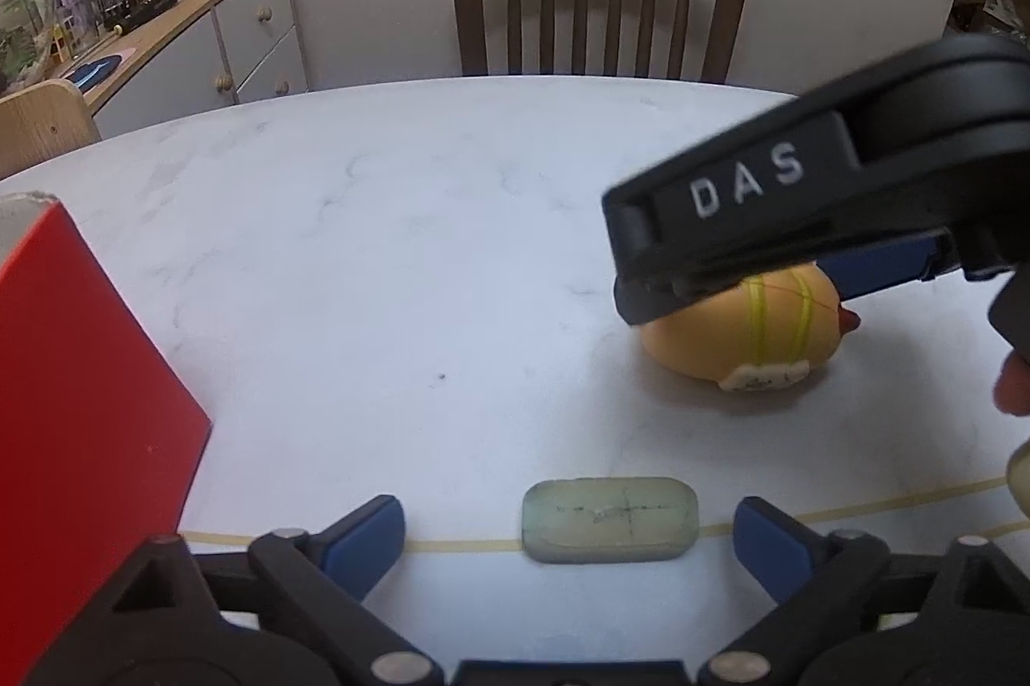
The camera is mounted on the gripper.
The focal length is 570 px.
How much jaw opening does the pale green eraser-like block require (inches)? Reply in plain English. About 0.9 in.
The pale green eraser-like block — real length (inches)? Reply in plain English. It's 1.9 in long.
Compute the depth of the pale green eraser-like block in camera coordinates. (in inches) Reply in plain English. About 5.8 in from the camera.
